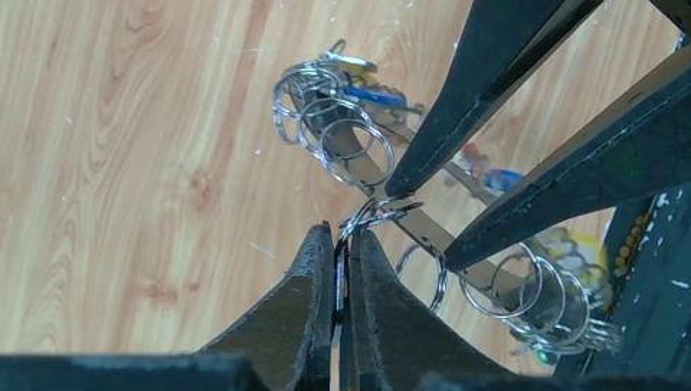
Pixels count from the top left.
[INFO] lens-to-point at x=238, y=210 distance (cm): 45.5
[INFO] lens-to-point at x=318, y=253 distance (cm): 12.2
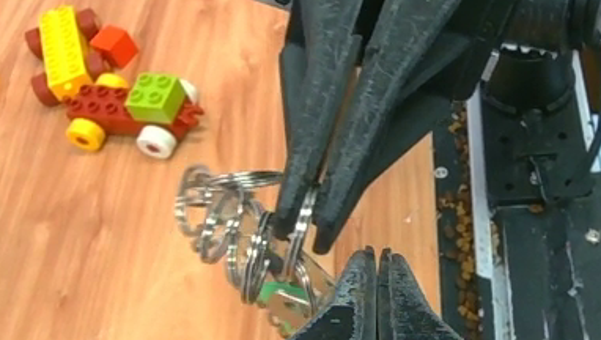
[INFO] lens-to-point at x=298, y=238 distance (cm): 15.4
[INFO] lens-to-point at x=587, y=334 distance (cm): 38.1
